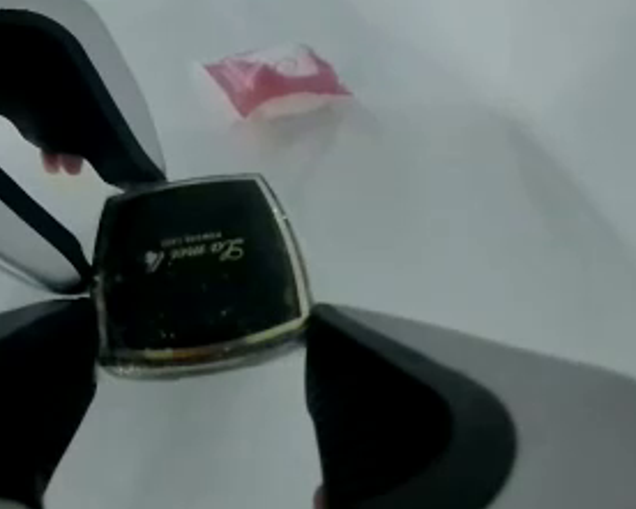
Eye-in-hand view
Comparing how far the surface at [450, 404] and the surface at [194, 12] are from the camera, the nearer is the surface at [450, 404].
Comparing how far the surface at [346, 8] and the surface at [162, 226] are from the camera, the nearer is the surface at [162, 226].
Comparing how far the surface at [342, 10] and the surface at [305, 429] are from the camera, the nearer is the surface at [305, 429].
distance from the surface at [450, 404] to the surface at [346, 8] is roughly fifty-four centimetres
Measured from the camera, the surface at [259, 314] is ten centimetres away.
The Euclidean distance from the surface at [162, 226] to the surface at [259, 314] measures four centimetres.
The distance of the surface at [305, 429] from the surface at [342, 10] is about fifty-four centimetres.
